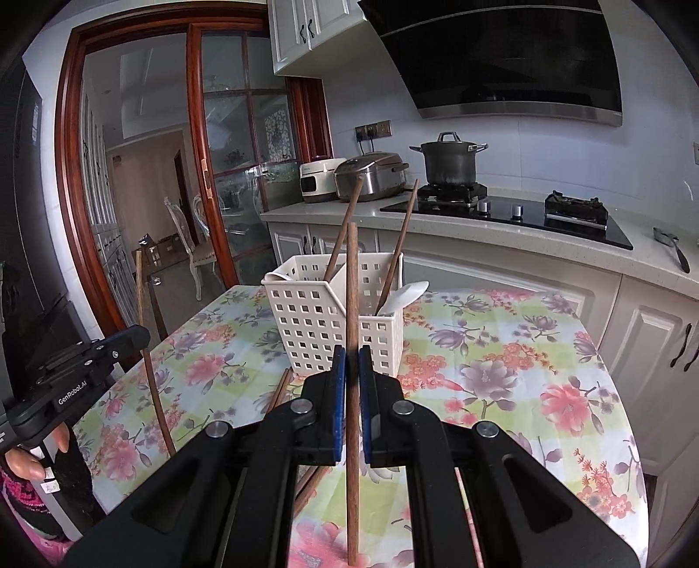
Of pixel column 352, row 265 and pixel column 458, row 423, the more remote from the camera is pixel column 458, row 423.
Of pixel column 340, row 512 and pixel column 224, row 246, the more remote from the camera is pixel column 224, row 246.
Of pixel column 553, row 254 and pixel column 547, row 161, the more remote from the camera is pixel column 547, row 161.
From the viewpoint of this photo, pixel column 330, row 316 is 29 centimetres away.
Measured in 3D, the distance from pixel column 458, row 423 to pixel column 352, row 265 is 22 centimetres.
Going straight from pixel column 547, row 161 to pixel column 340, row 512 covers 125 centimetres.
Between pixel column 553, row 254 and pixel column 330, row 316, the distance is 52 centimetres.
